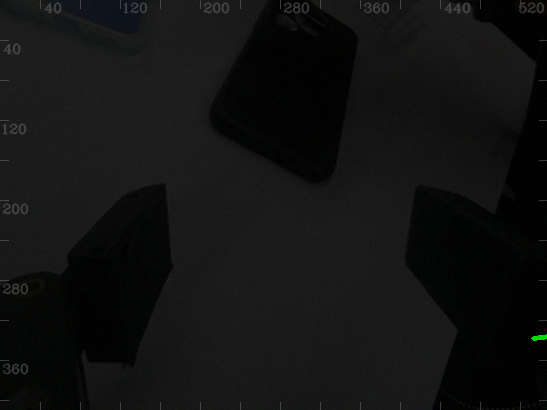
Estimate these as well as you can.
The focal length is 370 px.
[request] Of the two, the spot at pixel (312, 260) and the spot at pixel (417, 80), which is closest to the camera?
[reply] The spot at pixel (312, 260).
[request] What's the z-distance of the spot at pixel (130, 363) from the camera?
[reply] Approximately 7.2 centimeters.
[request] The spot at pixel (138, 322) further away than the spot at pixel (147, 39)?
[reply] No.
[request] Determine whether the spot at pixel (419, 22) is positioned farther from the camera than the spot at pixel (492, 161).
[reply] Yes.
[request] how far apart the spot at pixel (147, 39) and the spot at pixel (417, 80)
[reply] Approximately 23.3 centimeters.
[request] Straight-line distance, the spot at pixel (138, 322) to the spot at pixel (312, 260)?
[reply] Approximately 11.9 centimeters.
